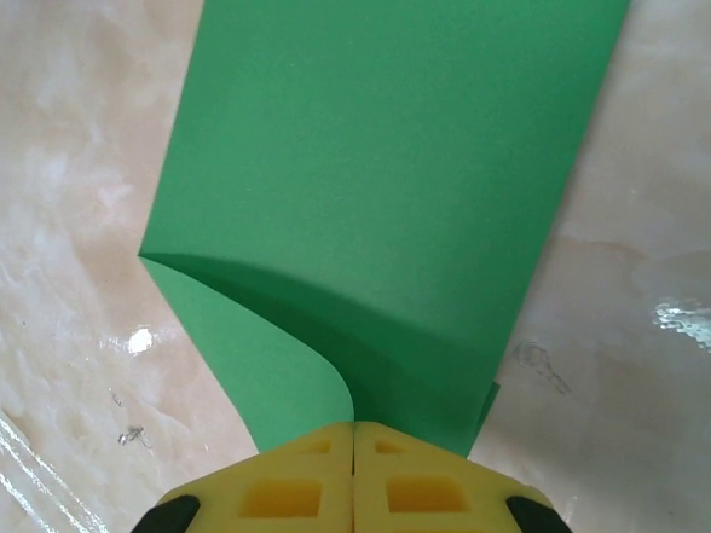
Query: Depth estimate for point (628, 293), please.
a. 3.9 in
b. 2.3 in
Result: a
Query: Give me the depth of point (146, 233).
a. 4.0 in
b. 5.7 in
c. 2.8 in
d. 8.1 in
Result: b
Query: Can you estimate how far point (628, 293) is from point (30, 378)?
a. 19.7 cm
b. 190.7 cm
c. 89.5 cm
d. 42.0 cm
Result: a
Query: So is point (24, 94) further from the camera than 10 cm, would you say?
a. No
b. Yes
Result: b
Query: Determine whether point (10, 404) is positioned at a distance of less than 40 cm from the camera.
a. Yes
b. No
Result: a
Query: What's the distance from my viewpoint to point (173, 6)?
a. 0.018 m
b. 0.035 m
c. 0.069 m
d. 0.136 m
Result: d
